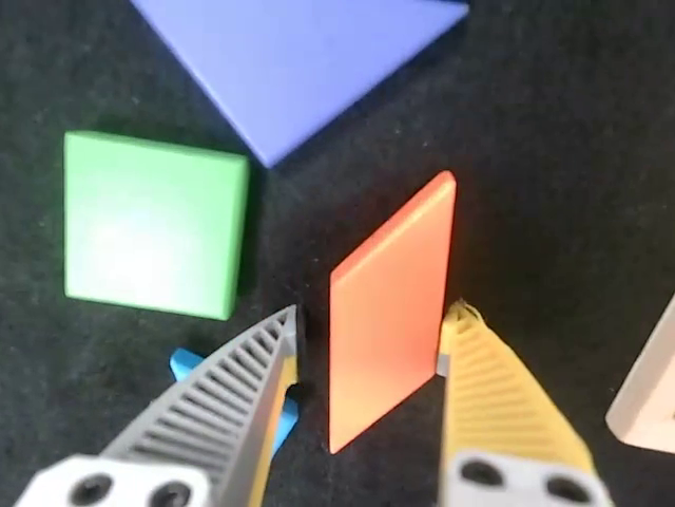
**Question:** How wide is the green square from the gripper's point of view? Report lengths in centimeters. No need to be exact.
**Answer:** 4 centimeters

**Question:** What's the range from the camera to the green square? Report lengths in centimeters. No need to be exact.
**Answer:** 10 centimeters

**Question:** Camera-to-purple triangle range? Report lengths in centimeters. No need to be exact.
**Answer:** 9 centimeters

